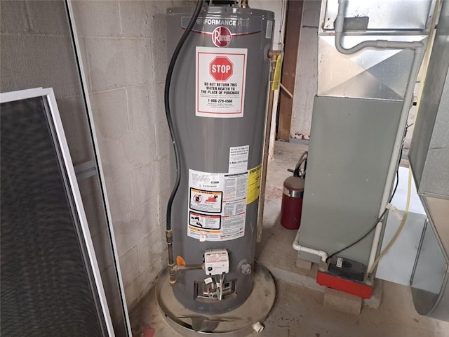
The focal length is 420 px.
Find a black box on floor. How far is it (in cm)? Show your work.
Location: (346, 268)
Opposite edges: (329, 263), (364, 273)
Size in the image = sqrt((364 - 329)^2 + (273 - 263)^2) = 36 px
True size ≈ 19.3 cm
Distance from the camera = focal length * true size / size in the image = 420 * 19.3 / 36 = 225.2 cm
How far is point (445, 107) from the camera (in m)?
1.534
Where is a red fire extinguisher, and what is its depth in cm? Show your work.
Location: (293, 195)
Opposite edges: (287, 228), (304, 152)
Size in the image = sqrt((304 - 287)^2 + (228 - 152)^2) = 78 px
True size ≈ 51.4 cm
Distance from the camera = focal length * true size / size in the image = 420 * 51.4 / 78 = 276.8 cm
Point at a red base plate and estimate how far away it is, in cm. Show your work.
Location: (344, 285)
Opposite edges: (316, 276), (372, 293)
Size in the image = sqrt((372 - 316)^2 + (293 - 276)^2) = 59 px
True size ≈ 30.1 cm
Distance from the camera = focal length * true size / size in the image = 420 * 30.1 / 59 = 214.3 cm
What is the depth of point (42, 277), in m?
1.453
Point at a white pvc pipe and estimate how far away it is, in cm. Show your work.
Location: (311, 250)
Opposite edges: (292, 245), (327, 257)
Size in the image = sqrt((327 - 292)^2 + (257 - 245)^2) = 37 px
True size ≈ 19.7 cm
Distance from the camera = focal length * true size / size in the image = 420 * 19.7 / 37 = 223.6 cm
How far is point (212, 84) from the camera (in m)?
1.709
